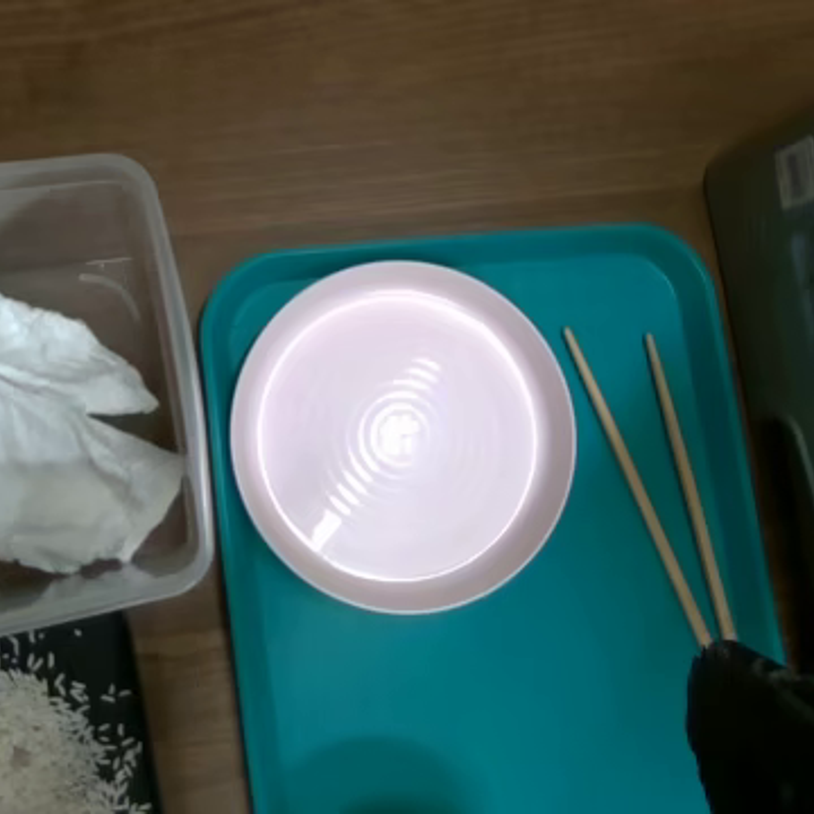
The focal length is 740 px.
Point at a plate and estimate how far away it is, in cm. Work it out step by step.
Location: (401, 428)
Edges: (402, 263), (402, 611)
Apparent span = 611 - 263 = 348 px
Physical span ~ 18.4 cm
Depth = focal length * physical span / apparent span = 740 * 18.4 / 348 = 39.1 cm
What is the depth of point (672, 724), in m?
0.41
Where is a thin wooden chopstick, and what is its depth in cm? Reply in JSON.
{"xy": [589, 376], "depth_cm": 42.9}
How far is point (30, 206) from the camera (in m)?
0.33
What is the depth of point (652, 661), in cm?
41.4
